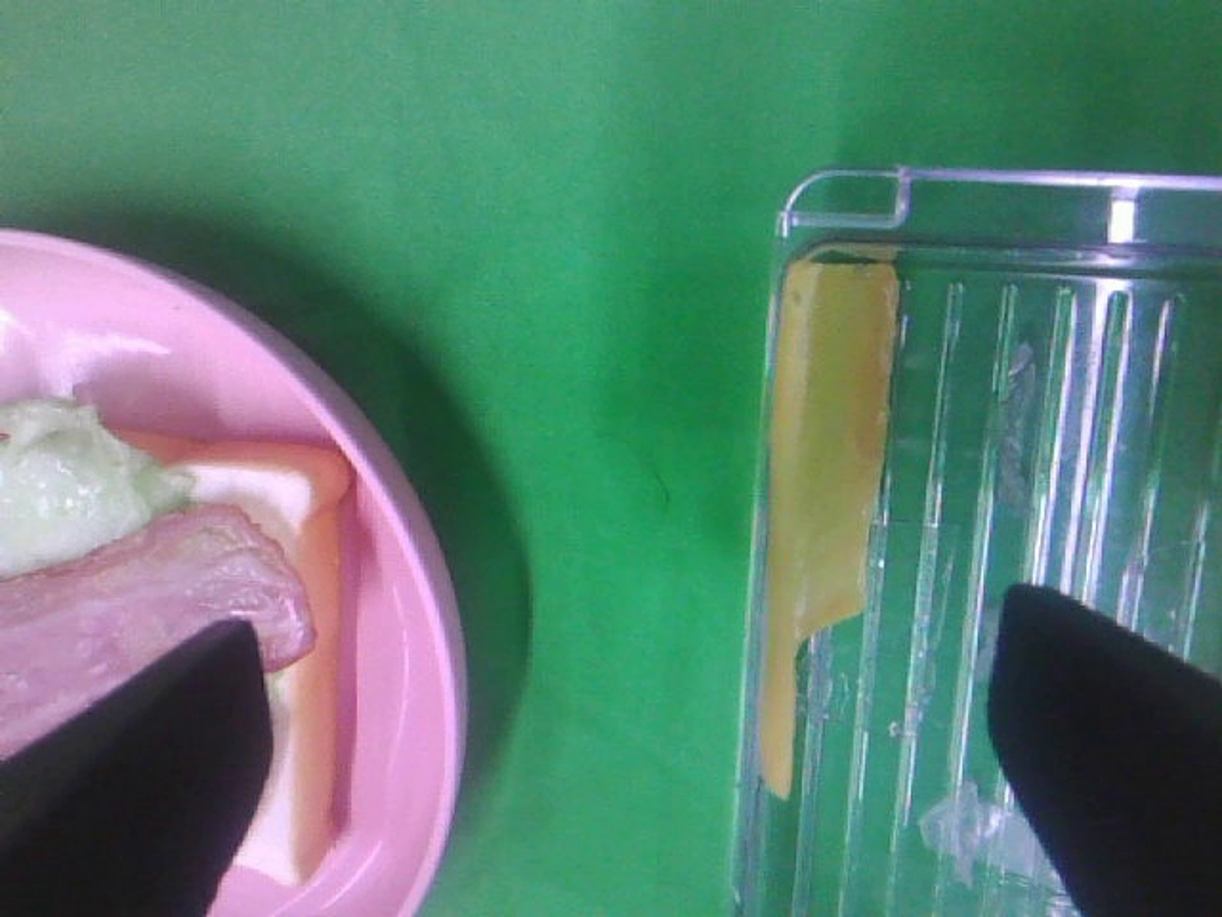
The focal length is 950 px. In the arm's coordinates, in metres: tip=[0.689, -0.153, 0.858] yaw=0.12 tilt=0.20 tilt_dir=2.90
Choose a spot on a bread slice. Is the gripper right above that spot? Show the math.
Bread slice: pixel (291, 488)
Where the gripper would land: (690, 421)
Error right in the image ≈ -0.090 m
Error up in the image ≈ -0.015 m
Image right, in the arm's axes = (cos(yaw), sin(yaw)) = (cos(0.12), sin(0.12)) = (0.993, 0.120)
Image up, in the arm's axes = (-sin(yaw), cos(yaw)) = (-0.120, 0.993)
Move = error right × image right + error up × image up = -0.090 × (0.993, 0.120) + (-0.015) × (-0.120, 0.993) = (-0.088, -0.026) m
Target = tip + move = (0.689, -0.153) + (-0.088, -0.026) = (0.601, -0.179) m
Distance to move = √((-0.088)² + (-0.026)²) = 0.092 m
Lined up (within 0.02 m)? 0.092 ≥ 0.02, so no
